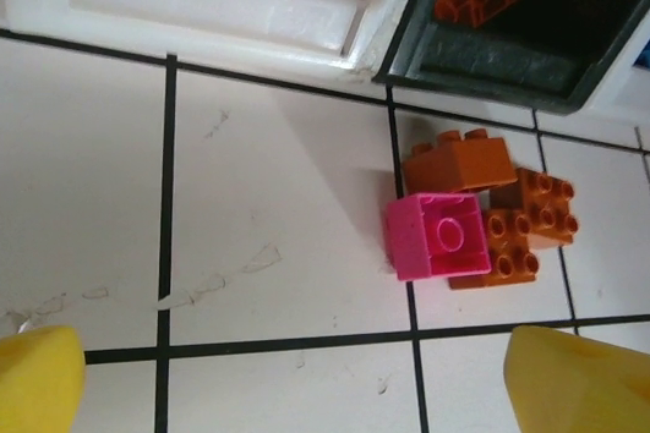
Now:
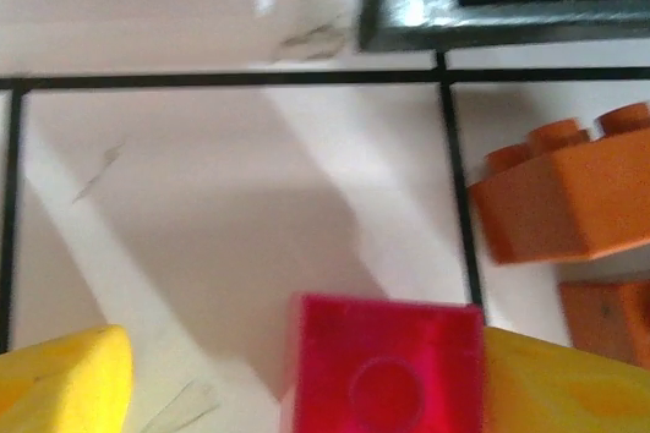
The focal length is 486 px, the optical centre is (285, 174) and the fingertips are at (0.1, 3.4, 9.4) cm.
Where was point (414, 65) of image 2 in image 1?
[378, 96]
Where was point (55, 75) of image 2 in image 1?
[199, 63]
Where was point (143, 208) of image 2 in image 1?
[243, 148]
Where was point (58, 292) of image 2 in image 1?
[197, 190]
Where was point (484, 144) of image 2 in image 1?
[407, 143]
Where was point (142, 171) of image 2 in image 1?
[242, 127]
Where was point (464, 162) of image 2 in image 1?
[398, 150]
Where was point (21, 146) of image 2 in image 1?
[174, 100]
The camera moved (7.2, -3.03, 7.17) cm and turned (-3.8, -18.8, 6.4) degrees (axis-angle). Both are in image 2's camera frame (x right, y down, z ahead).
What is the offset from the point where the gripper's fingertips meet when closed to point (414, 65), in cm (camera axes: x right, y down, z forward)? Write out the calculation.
In image 1: (378, 96)
Lens distortion: small
Corrected for the turn = (378, 96) rotated by (3.8, 18.8, -6.4) degrees = (551, 29)
Shift in x = 551 - 414 = 137 px
Pixels from centre = 551 - 285 = 266 px
Depth = (focal length * move right - pixels from centre * move ahead) / shift = (486 * 7.2 - 266 * 7.17) / 137 = (3499.2 - 1907.22) / 137 = 1591.98 / 137 = 11.6 cm
Right of the camera = (x - centre x) * depth / focal length = (414 - 285) * 11.6 / 486 = 3.1 cm
Down from the camera = (y - centre y) * depth / focal length = (65 - 174) * 11.6 / 486 = -2.6 cm
Offset = (right, down, depth) - fingertips = (3.1, -2.6, 11.6) - (0.1, 3.4, 9.4) = (3.0, -6.0, 2.2) cm
Would the fingertips close on that exact spot? no
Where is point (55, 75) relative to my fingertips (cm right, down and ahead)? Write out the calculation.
In image 1: (199, 63)
Lens distortion: small
Corrected for the turn = (199, 63) rotated by (3.8, 18.8, -6.4) degrees = (346, 31)
Shift in x = 346 - 55 = 291 px
Pixels from centre = 346 - 285 = 61 px
Depth = (focal length * move right - pixels from centre * move ahead) / shift = (486 * 7.2 - 61 * 7.17) / 291 = (3499.2 - 437.37) / 291 = 3061.83 / 291 = 10.5 cm
Right of the camera = (x - centre x) * depth / focal length = (55 - 285) * 10.5 / 486 = -5.0 cm
Down from the camera = (y - centre y) * depth / focal length = (75 - 174) * 10.5 / 486 = -2.1 cm
Offset = (right, down, depth) - fingertips = (-5.0, -2.1, 10.5) - (0.1, 3.4, 9.4) = (-5.1, -5.5, 1.1) cm
Would the fingertips close on that exact spot? no
